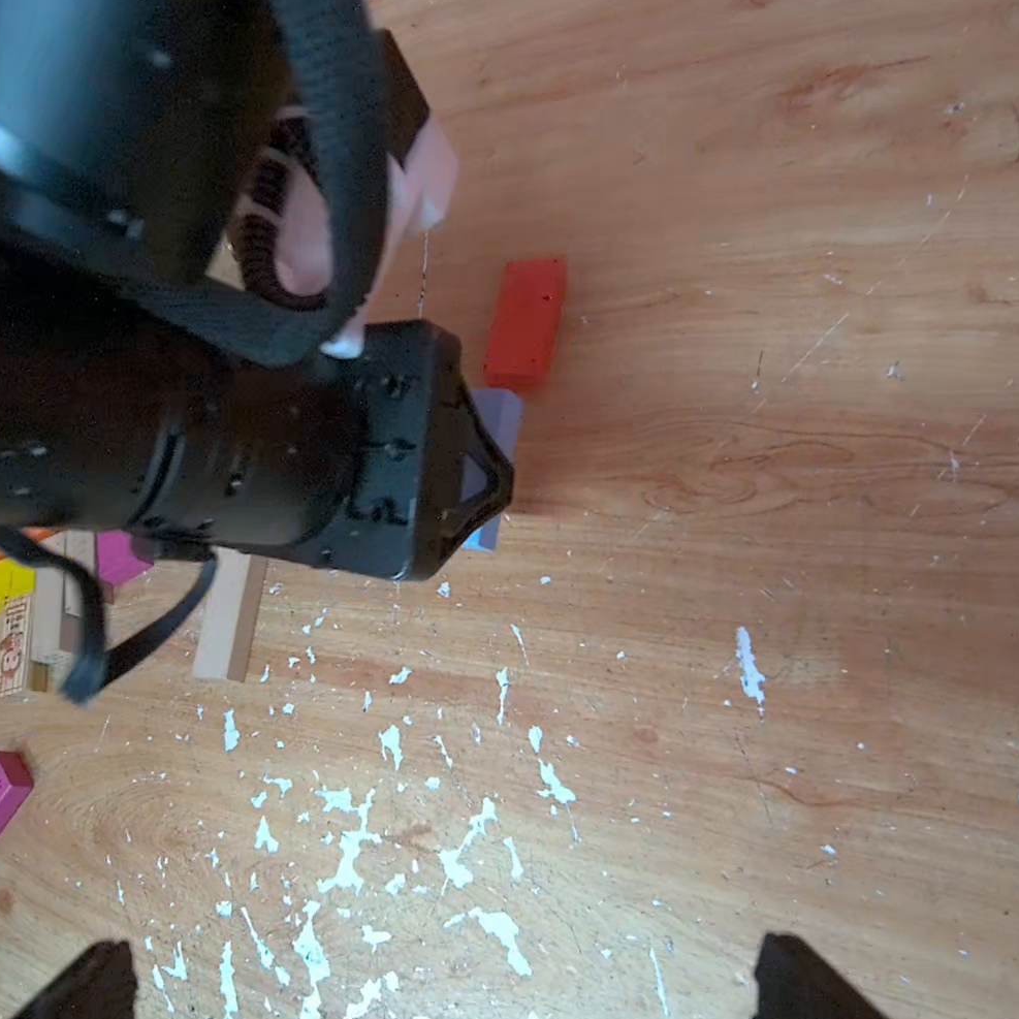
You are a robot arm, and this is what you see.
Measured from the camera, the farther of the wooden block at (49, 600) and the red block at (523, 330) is the wooden block.
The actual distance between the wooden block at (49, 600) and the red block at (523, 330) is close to 33 centimetres.
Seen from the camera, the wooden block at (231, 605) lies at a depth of 38 centimetres.
